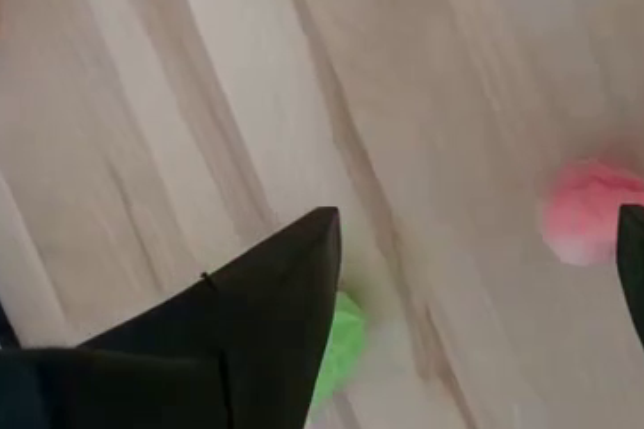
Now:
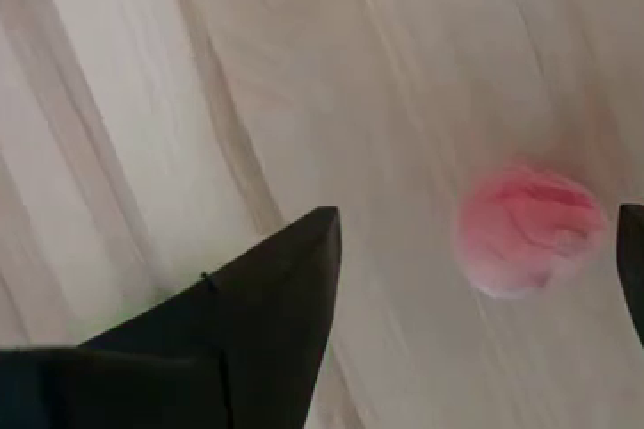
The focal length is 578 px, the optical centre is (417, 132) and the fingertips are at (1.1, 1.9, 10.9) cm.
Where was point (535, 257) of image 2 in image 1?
[606, 234]
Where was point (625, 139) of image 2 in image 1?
out of view
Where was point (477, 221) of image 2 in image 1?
[558, 206]
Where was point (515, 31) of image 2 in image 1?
[583, 52]
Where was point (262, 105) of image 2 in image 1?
[373, 115]
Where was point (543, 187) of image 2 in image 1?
[612, 177]
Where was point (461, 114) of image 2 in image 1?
[540, 120]
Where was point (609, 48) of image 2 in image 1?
out of view
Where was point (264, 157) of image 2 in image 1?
[374, 157]
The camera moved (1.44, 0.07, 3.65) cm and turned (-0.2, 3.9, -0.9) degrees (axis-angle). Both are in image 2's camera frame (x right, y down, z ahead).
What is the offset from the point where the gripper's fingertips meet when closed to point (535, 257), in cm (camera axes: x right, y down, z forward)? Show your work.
Same point in image 1: (606, 234)
Lens distortion: small
Without the rotation = (606, 234) rotated by (0.2, -3.9, 0.9) degrees = (562, 233)
Shift in x = 562 - 535 = 27 px
Pixels from centre = 562 - 417 = 145 px
Depth = (focal length × move right - pixels from centre × move ahead) / shift = (578 × 1.44 - 145 × 3.65) / 27 = (832.32 - 529.25) / 27 = 303.07 / 27 = 11.2 cm
Right of the camera = (x - centre x) × depth / focal length = (535 - 417) × 11.2 / 578 = 2.3 cm
Down from the camera = (y - centre y) × depth / focal length = (257 - 132) × 11.2 / 578 = 2.4 cm
From the fingertips = (right, down, depth) - fingertips = (2.3, 2.4, 11.2) - (1.1, 1.9, 10.9) = (1.2, 0.5, 0.3) cm
If I closed now, would that point be between the fingertips? yes
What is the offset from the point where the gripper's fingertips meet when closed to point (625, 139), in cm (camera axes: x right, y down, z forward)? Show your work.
Same point in image 1: out of view, so can't triangulate
Depth by eye ≈ 13.0 cm
Right of the camera = (x - centre x) × depth / focal length = (625 - 417) × 13.0 / 578 = 4.7 cm
Down from the camera = (y - centre y) × depth / focal length = (139 - 132) × 13.0 / 578 = 0.2 cm
From the fingertips = (right, down, depth) - fingertips = (4.7, 0.2, 13.0) - (1.1, 1.9, 10.9) = (3.6, -1.7, 2.1) cm
If I closed now, would that point be between the fingertips? no
